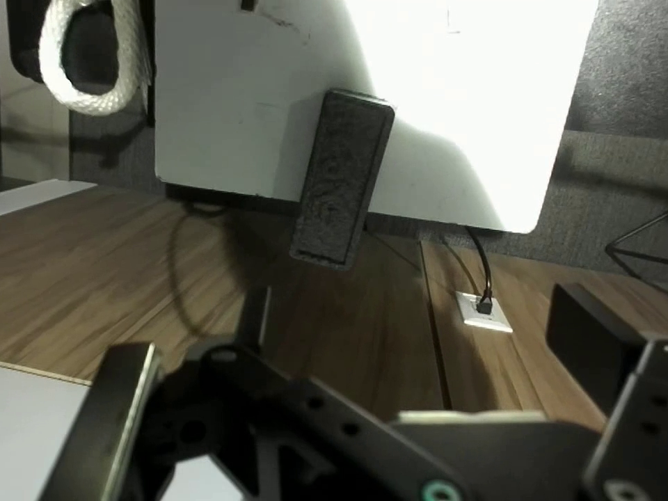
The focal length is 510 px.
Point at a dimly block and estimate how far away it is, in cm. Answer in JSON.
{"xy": [354, 115], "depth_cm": 35.9}
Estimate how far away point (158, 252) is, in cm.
99.4
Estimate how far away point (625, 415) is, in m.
0.089
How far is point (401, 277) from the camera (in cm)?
107.9
